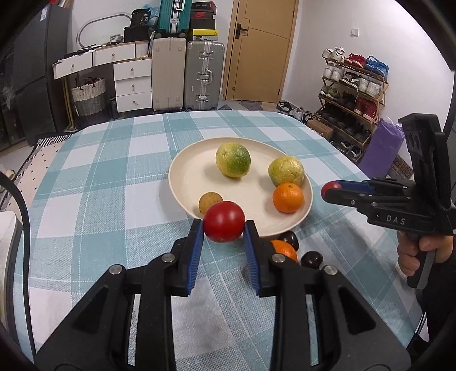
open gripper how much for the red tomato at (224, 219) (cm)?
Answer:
About 2.8 centimetres across.
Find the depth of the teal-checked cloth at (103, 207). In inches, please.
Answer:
Maybe 7.4 inches.
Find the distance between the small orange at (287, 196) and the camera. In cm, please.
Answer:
It's 19.9 centimetres away.
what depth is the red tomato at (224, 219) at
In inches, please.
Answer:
Its depth is about 4.4 inches.
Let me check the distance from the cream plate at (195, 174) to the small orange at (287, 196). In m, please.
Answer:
My estimate is 0.130 metres.
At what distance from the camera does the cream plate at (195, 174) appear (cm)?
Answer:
The cream plate at (195, 174) sits about 25.0 centimetres away.
